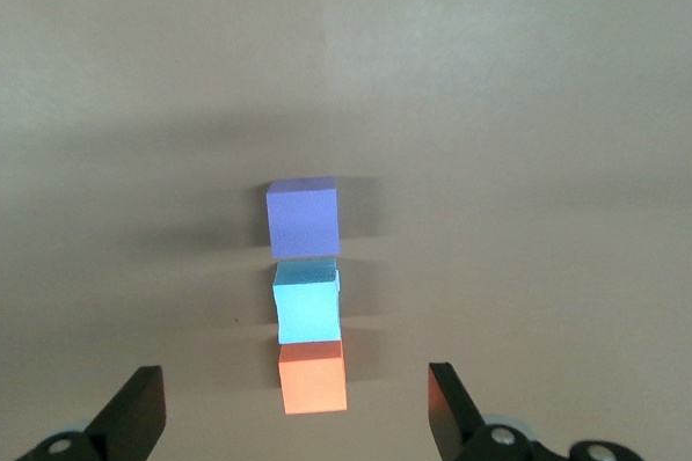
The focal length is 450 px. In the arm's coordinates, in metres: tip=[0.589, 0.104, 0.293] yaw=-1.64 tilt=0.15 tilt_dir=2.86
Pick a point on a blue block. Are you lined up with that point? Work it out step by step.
Blue block: at (306, 300)
Spot straight below the gripper: (319, 208)
Gap right in the image ≈ -0.014 m
Gap up in the image ≈ -0.091 m
Image right, in the arm's axes = (cos(yaw), sin(yaw)) = (cos(-1.64), sin(-1.64)) = (-0.069, -0.998)
Image up, in the arm's axes = (-sin(yaw), cos(yaw)) = (0.998, -0.069)
Move = gap right × image right + gap up × image up = -0.014 × (-0.069, -0.998) + (-0.091) × (0.998, -0.069) = (-0.090, 0.020) m
Goal = tip + move = (0.589, 0.104) + (-0.090, 0.020) = (0.499, 0.124) m
Distance to move = √((-0.090)² + 0.020²) = 0.092 m
Lined up (within 0.02 m)? 0.092 ≥ 0.02, so no
